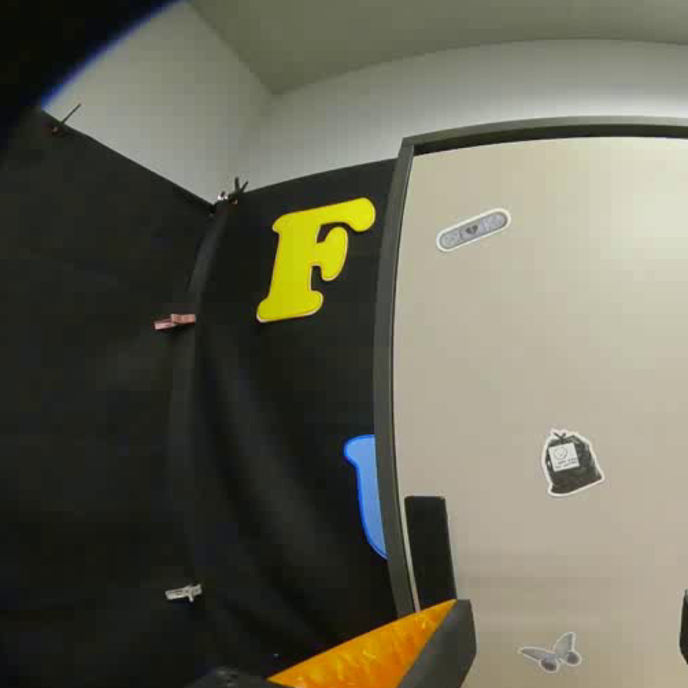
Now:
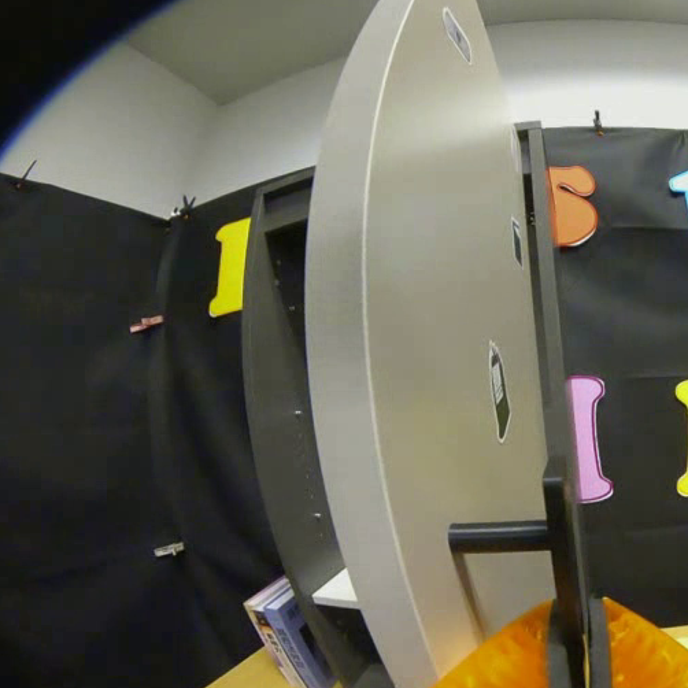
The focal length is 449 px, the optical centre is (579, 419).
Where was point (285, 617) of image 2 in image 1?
hidden
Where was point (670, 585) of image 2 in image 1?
out of view
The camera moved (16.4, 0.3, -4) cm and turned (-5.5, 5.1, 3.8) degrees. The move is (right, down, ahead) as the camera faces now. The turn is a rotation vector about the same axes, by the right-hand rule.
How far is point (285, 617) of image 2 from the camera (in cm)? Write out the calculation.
Match in image 1: hidden, so can't triangulate
Estimated depth ≈ 56.5 cm
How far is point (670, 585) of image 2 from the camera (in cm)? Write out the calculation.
Match in image 1: out of view, so can't triangulate
Estimated depth ≈ 94.0 cm
